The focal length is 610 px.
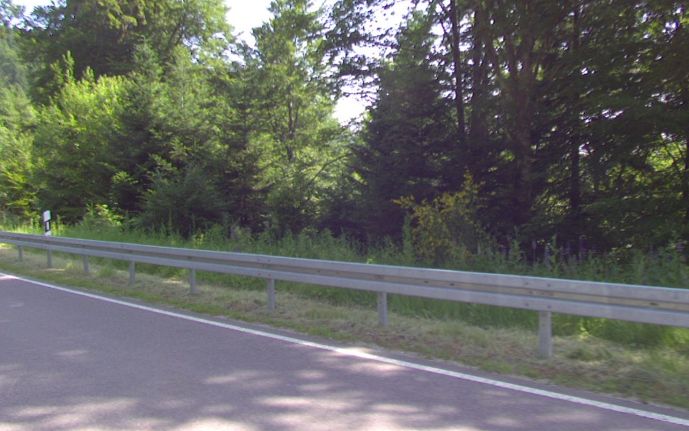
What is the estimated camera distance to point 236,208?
2258 centimetres

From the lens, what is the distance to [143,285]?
11.1 metres

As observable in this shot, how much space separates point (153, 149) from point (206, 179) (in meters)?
5.62

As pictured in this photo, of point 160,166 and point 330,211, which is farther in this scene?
point 160,166

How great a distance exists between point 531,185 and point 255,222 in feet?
36.8

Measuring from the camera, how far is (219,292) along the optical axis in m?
11.0

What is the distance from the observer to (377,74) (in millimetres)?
19698

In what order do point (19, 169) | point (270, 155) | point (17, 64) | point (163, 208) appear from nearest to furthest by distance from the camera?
point (163, 208) < point (270, 155) < point (19, 169) < point (17, 64)

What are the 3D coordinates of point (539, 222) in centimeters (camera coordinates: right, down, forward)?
(480, 15, 1505)

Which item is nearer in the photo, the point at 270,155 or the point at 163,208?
the point at 163,208

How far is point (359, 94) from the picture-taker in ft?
45.6

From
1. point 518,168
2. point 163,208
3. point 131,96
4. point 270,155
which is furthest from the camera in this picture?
point 131,96

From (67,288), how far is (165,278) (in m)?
2.08

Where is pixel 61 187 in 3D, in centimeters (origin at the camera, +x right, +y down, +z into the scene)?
(-1373, -132, 2977)

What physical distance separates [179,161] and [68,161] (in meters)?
8.02

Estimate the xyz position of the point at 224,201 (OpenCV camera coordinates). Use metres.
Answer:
(-4.28, -0.49, 21.74)

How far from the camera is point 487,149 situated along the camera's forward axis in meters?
16.3

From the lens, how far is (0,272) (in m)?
14.6

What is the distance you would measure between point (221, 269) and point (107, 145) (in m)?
23.5

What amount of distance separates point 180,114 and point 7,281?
13.2 meters

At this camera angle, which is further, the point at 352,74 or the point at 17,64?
the point at 17,64

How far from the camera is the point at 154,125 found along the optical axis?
2542 centimetres

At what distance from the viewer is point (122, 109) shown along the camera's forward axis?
2514 centimetres
